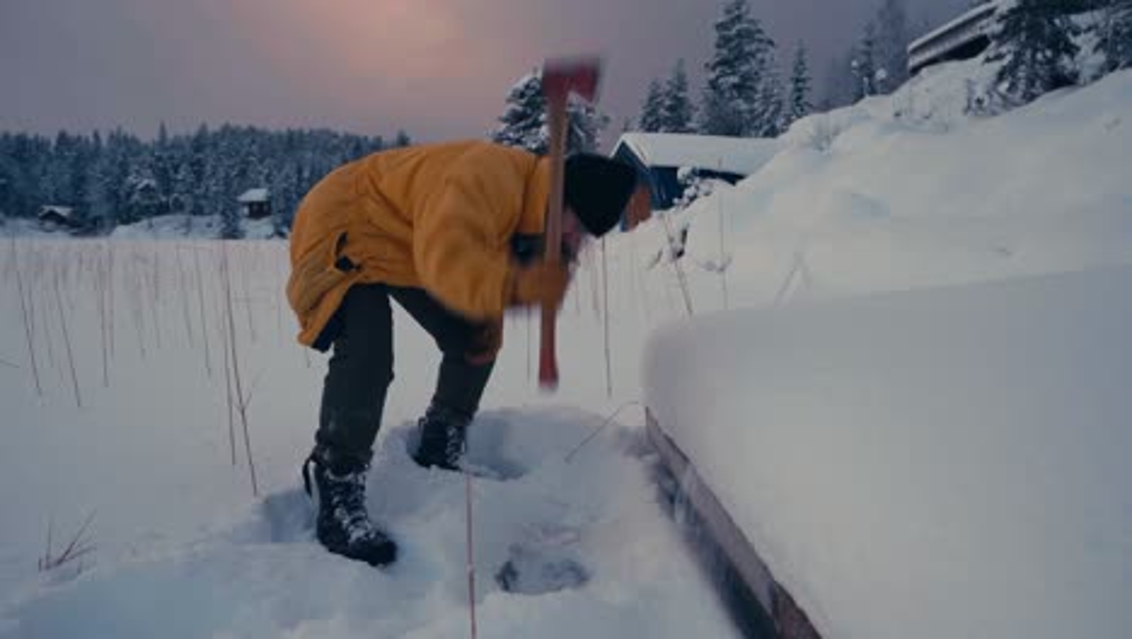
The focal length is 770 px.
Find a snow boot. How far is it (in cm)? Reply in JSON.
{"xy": [347, 511], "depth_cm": 209.8}
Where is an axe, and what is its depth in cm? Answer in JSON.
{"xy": [557, 156], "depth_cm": 195.5}
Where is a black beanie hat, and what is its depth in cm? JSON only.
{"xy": [598, 190], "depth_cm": 222.9}
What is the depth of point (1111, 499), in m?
1.05
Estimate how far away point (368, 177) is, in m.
2.30
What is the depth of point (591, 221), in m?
2.25
